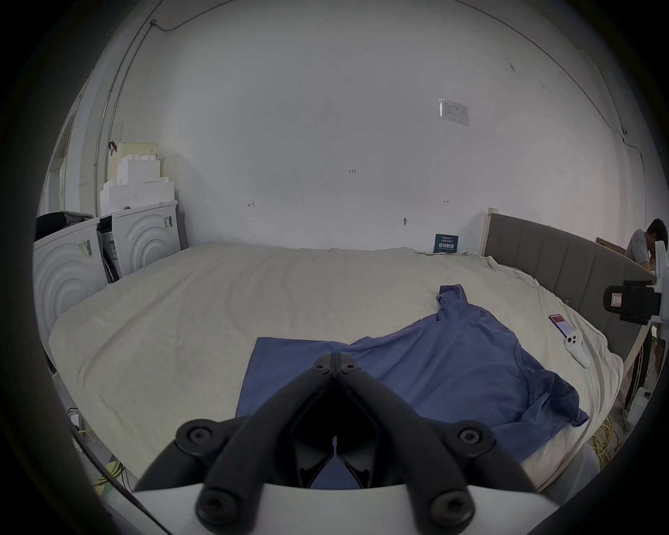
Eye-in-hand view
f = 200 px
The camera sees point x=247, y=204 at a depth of 1.172 m.
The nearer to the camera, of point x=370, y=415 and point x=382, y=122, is point x=370, y=415.
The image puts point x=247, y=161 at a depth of 1.073 m.
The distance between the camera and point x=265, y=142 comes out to 1.027 m.
